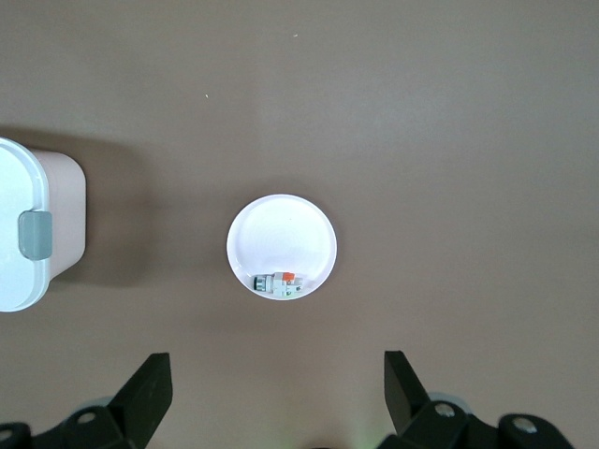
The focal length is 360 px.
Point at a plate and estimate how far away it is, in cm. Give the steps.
Pixel: (281, 229)
Endpoints: (226, 247), (336, 247)
Size in pixels = 336 - 226 = 110 px
True size ~ 18.5 cm
Depth = focal length * true size / size in pixels = 360 * 18.5 / 110 = 60.5 cm
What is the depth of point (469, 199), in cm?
60.3
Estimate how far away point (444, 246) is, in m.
0.621
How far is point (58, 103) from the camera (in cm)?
58.5
